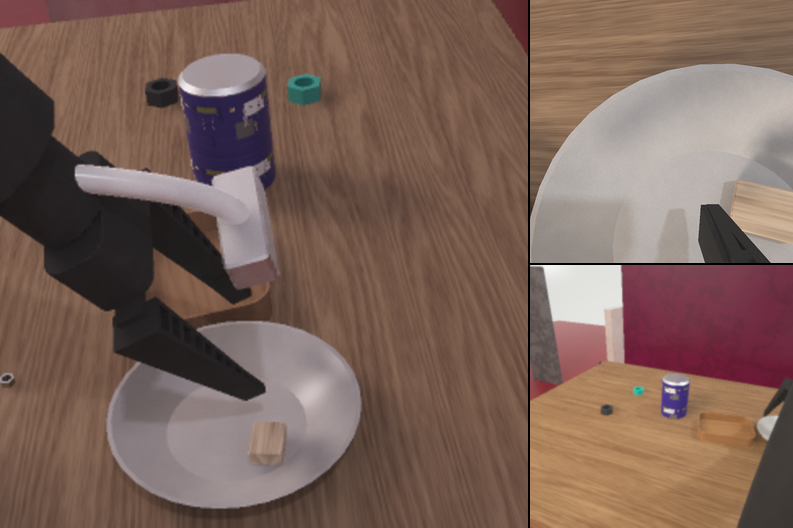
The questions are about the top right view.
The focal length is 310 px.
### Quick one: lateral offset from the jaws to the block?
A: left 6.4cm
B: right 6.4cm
B: right 6.4cm

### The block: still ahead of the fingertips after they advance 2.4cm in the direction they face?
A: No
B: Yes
A: No

